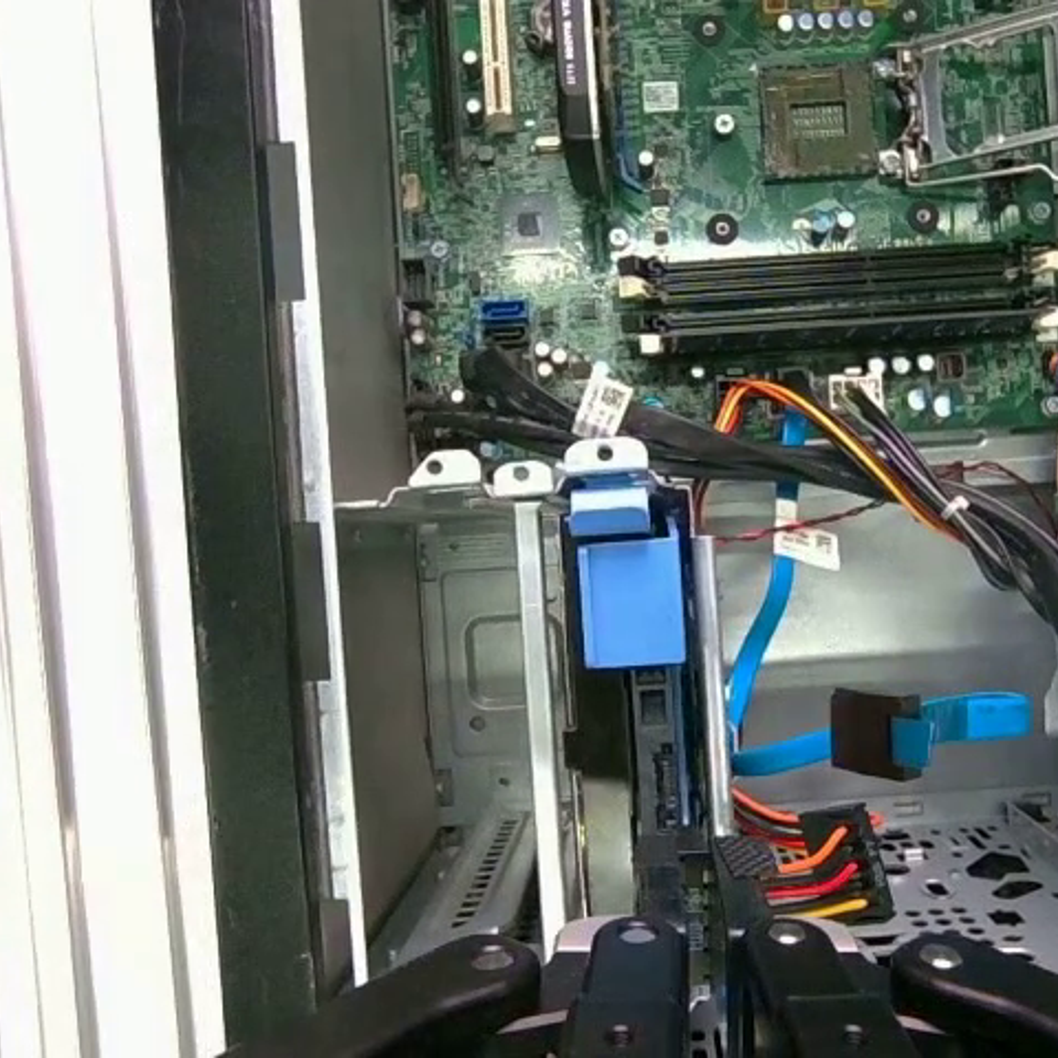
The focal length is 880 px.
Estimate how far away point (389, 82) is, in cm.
32.5
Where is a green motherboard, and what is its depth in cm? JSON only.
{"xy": [730, 181], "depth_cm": 32.6}
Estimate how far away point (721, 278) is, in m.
0.321
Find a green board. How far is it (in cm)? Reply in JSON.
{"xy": [686, 60], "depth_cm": 32.6}
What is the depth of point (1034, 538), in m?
0.260
